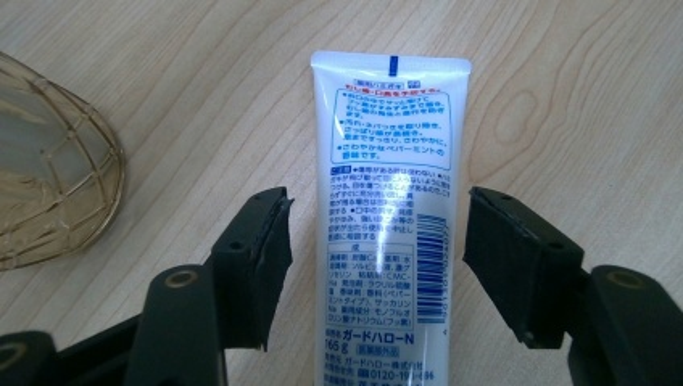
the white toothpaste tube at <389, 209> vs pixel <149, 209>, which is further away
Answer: pixel <149, 209>
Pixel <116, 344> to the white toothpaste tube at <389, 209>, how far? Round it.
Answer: 0.07m
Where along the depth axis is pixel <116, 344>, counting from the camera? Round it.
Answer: 0.06m
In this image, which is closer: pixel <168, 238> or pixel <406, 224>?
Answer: pixel <406, 224>
